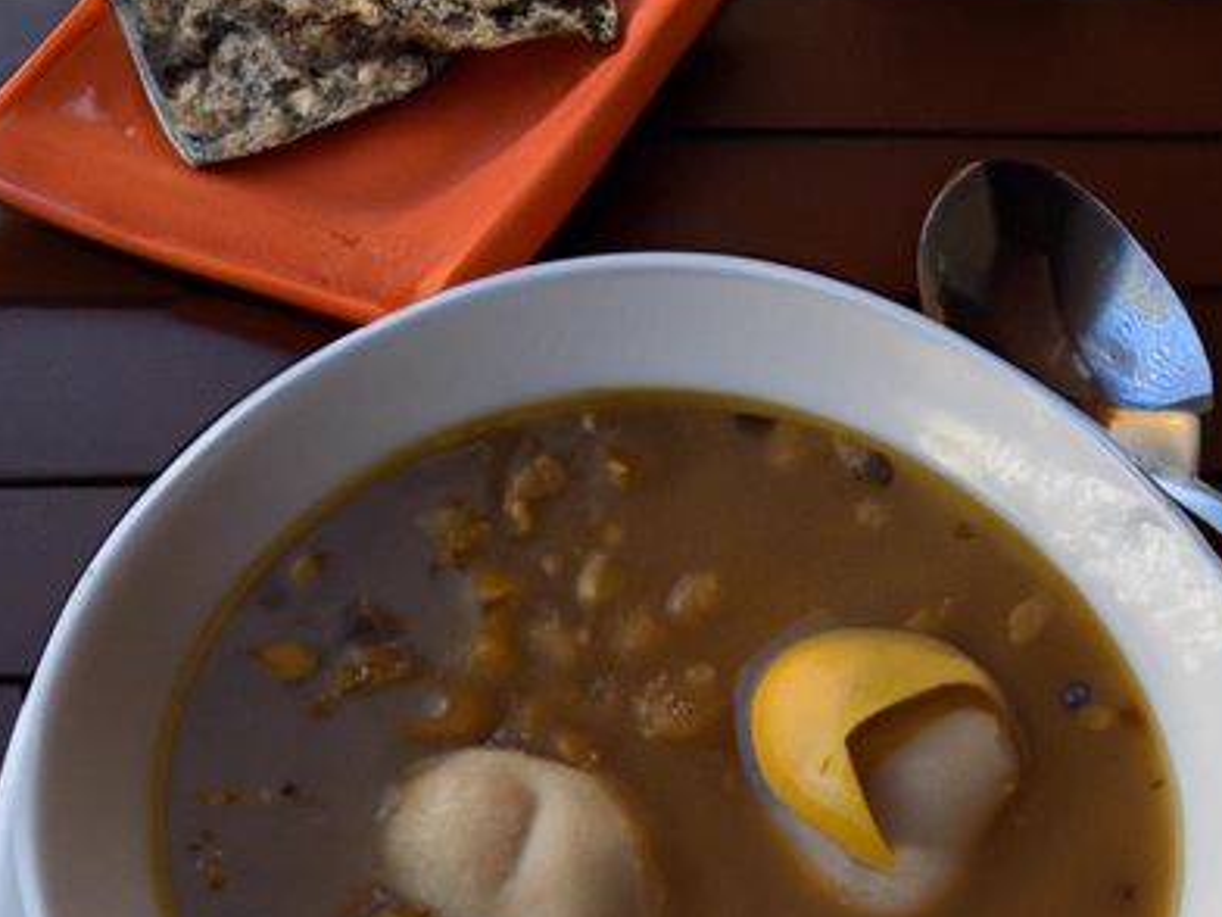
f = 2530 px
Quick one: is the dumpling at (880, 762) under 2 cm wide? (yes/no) no
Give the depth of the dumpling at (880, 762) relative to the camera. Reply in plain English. The dumpling at (880, 762) sits about 40.6 cm away.
